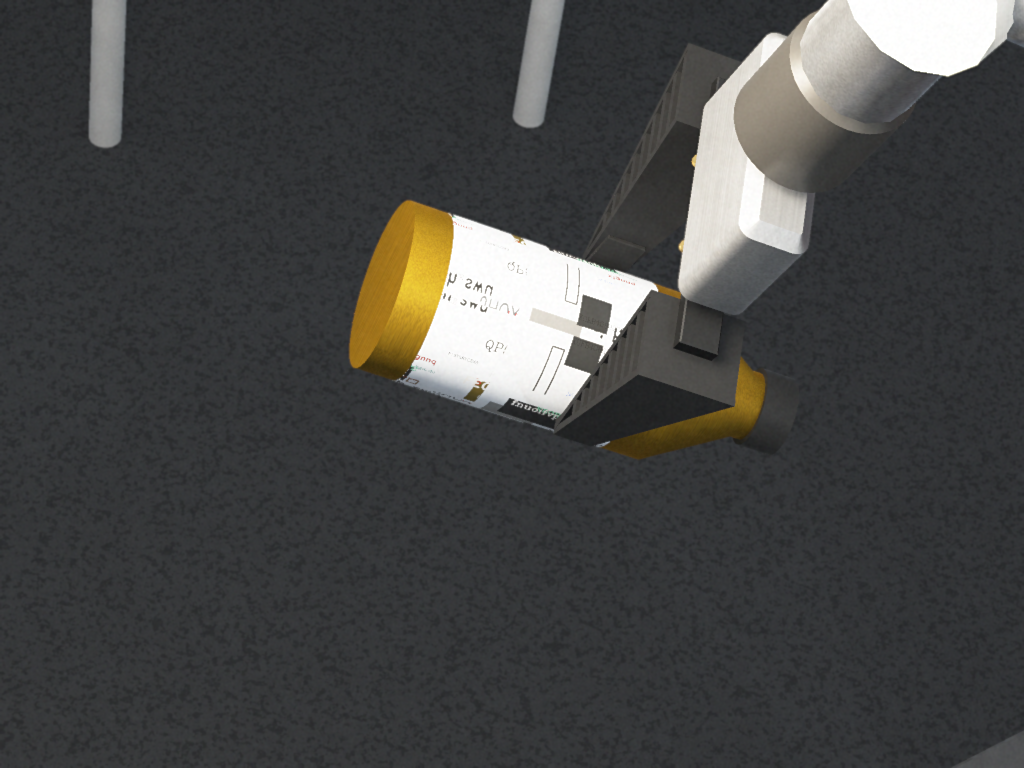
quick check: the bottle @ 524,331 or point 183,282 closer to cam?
The bottle @ 524,331.

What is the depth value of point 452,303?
Around 107.7 cm.

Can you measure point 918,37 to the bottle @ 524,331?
Around 25.1 cm.

